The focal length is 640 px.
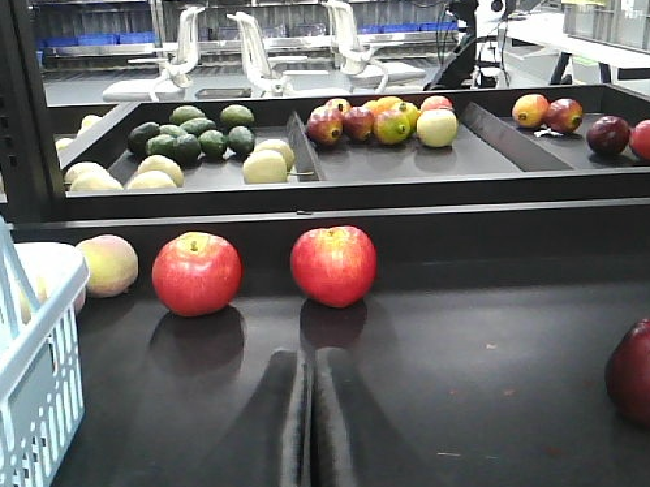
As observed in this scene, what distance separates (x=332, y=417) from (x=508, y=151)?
1.285 m

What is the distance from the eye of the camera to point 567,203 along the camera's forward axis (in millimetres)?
839

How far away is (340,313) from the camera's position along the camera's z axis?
0.737 m

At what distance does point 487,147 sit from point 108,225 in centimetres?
85.6

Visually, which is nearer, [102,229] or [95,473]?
[95,473]

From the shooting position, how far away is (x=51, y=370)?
0.475m

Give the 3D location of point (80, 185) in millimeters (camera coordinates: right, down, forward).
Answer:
(-367, -87, 960)

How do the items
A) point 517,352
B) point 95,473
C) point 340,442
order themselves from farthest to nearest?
point 517,352
point 95,473
point 340,442

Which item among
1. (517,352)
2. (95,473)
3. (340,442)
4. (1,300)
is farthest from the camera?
(517,352)

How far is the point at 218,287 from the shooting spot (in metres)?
0.705

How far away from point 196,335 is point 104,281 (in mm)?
145

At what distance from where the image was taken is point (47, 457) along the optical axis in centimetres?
47.0

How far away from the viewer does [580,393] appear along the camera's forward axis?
58.3 cm

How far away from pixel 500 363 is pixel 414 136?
0.929m

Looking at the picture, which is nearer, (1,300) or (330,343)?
(1,300)

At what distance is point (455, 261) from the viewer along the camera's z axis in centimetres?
85.7

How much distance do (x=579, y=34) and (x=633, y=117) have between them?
127.4 cm

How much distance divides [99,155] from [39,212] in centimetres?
41.8

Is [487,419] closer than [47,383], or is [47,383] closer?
[47,383]

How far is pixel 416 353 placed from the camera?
2.146 ft

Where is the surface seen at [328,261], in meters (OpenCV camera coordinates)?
(0.003, 0.020, 0.706)

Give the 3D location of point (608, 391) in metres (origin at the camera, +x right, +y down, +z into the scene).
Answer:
(0.235, 0.123, 0.548)

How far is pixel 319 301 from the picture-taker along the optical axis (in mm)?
732
